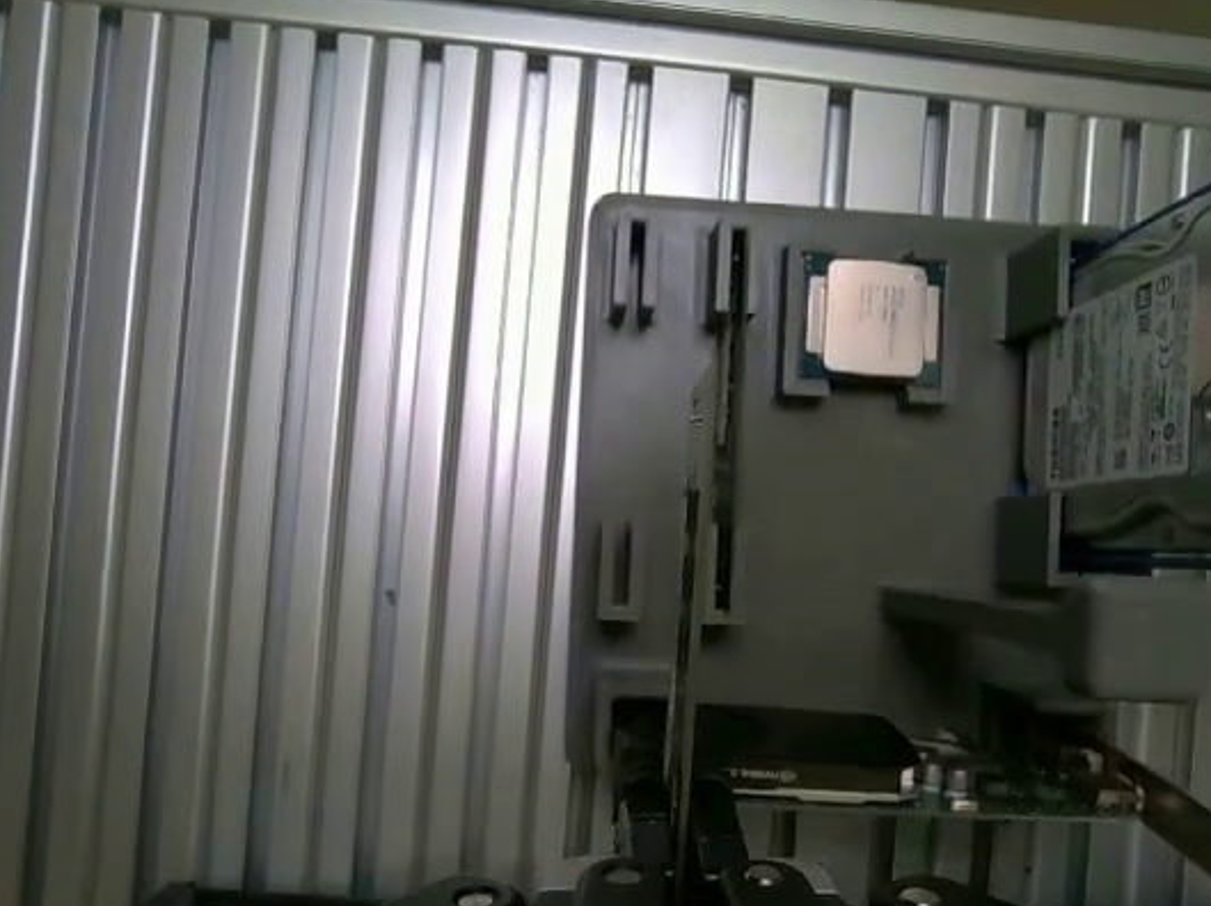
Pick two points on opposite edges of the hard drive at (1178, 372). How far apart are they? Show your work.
Physical size ~ 10.1 cm
Endpoints: (1178, 204), (1178, 552)
Apparent size = 552 - 204 = 348 px
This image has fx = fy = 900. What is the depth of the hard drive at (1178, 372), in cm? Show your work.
Depth = focal length * physical size / apparent size = 900 * 10.1 / 348 = 26.1 cm
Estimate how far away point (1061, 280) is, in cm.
30.7
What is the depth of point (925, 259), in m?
0.333
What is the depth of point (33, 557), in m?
0.328
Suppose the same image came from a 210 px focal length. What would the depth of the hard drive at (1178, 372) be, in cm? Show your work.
Depth = focal length * physical size / apparent size = 210 * 10.1 / 348 = 6.1 cm
